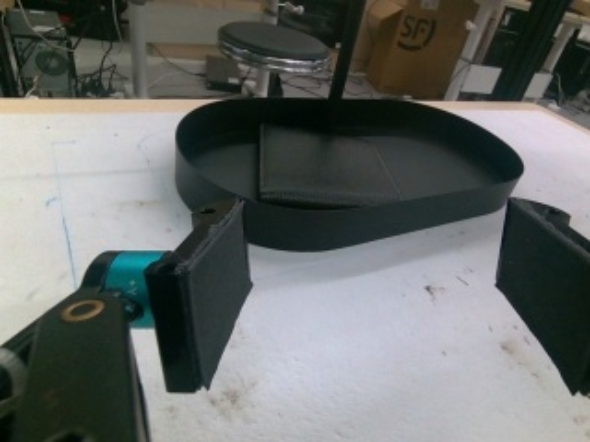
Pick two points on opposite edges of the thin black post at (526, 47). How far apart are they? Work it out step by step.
True size ≈ 10.7 cm
Edge pixels: (516, 43), (545, 56)
Size in the image = sqrt((545 - 516)^2 + (56 - 43)^2) = 32 px
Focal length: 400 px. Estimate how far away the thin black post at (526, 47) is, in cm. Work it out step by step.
Distance = focal length * true size / size in the image = 400 * 10.7 / 32 = 133.8 cm
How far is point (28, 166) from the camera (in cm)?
24.3
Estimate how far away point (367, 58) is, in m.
2.692
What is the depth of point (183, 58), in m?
2.256
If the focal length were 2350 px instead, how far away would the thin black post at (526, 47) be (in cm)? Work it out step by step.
Distance = focal length * true size / size in the image = 2350 * 10.7 / 32 = 785.8 cm
